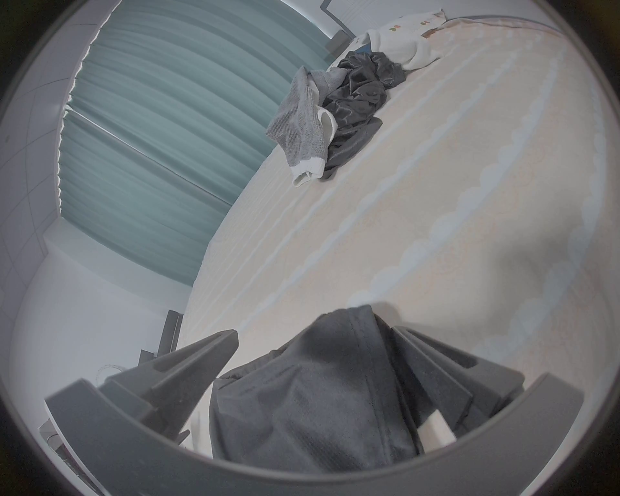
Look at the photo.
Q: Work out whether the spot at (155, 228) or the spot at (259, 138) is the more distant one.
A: the spot at (155, 228)
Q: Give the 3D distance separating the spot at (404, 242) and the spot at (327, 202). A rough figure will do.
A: around 13 cm
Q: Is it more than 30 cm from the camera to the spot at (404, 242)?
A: no
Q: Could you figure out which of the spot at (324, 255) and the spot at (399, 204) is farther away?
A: the spot at (324, 255)
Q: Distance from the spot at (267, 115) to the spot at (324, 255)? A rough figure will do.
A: around 147 cm
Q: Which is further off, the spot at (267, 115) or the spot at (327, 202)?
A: the spot at (267, 115)
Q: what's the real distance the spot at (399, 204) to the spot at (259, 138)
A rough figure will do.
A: around 149 cm
